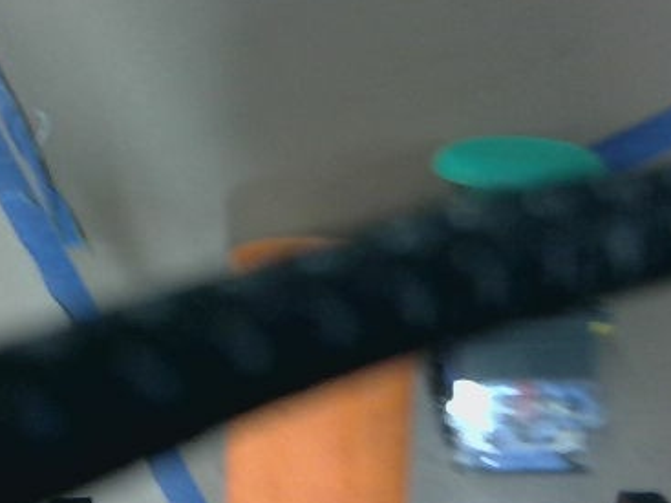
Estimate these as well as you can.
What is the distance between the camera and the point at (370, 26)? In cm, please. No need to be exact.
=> 21 centimetres
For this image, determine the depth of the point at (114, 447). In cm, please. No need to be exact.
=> 17 centimetres
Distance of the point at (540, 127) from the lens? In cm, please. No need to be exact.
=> 22 centimetres
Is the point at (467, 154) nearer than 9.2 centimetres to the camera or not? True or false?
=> false
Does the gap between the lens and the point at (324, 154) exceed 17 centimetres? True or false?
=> true
